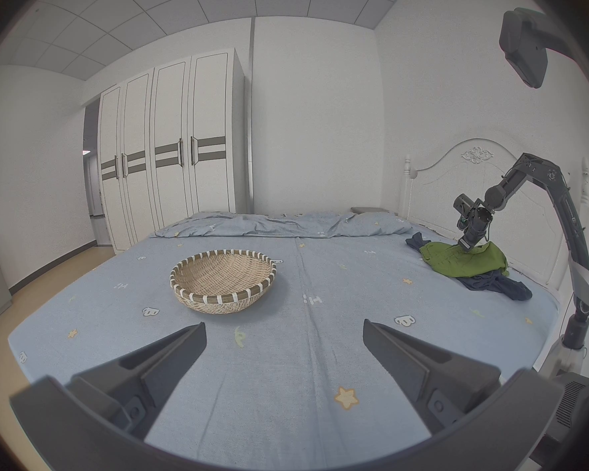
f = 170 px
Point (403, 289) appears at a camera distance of 0.45 m.
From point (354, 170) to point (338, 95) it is 0.88 m.
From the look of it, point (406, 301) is 0.40 m from the camera.
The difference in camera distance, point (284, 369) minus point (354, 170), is -1.64 m.
